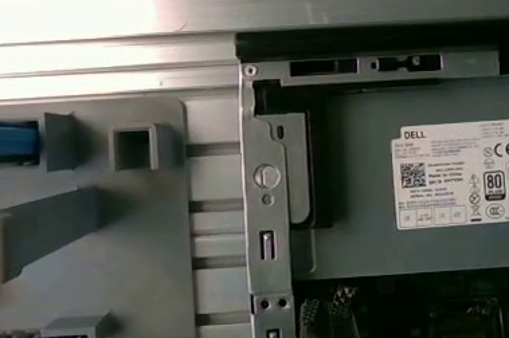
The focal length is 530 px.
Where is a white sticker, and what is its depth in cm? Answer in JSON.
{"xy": [481, 171], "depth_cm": 22.1}
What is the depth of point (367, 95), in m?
0.220
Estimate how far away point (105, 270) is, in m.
0.366
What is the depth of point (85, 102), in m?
0.372
